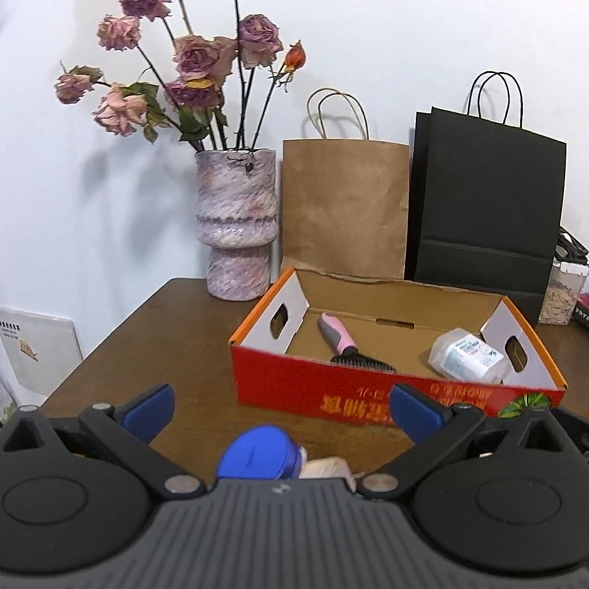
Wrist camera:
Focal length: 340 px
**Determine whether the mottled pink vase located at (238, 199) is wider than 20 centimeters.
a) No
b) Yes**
a

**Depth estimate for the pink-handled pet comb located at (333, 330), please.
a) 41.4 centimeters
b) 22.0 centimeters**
a

